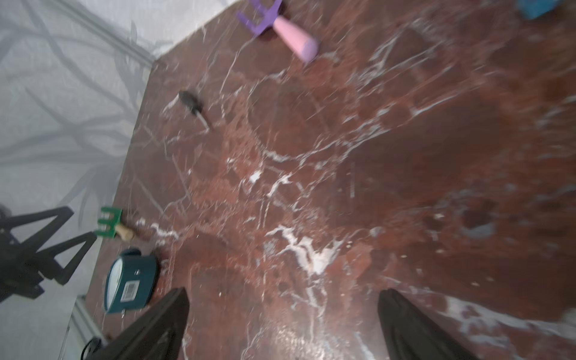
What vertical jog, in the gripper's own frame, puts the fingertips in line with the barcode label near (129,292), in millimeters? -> down 218 mm
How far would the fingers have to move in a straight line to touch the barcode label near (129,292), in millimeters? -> 372 mm
